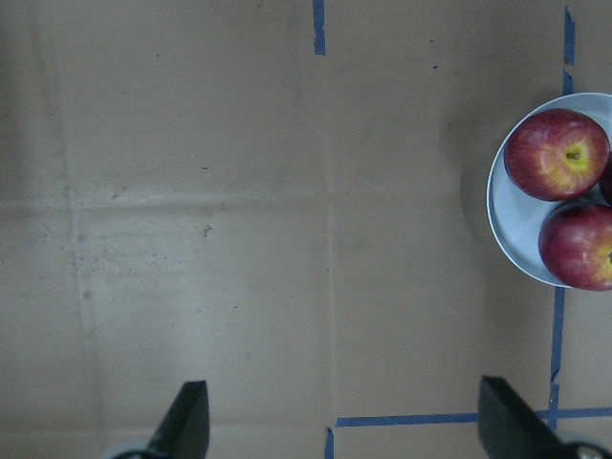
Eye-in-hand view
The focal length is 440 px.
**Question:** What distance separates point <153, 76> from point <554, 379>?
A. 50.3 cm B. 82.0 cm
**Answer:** A

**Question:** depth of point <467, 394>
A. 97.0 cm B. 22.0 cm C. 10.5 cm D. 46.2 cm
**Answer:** D

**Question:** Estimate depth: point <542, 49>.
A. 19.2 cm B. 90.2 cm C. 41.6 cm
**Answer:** C

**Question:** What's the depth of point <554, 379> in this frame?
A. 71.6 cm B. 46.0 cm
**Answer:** B

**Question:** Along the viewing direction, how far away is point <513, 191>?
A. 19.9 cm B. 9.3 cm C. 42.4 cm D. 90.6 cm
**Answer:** C

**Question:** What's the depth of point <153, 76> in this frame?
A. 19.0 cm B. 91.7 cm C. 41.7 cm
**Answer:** C

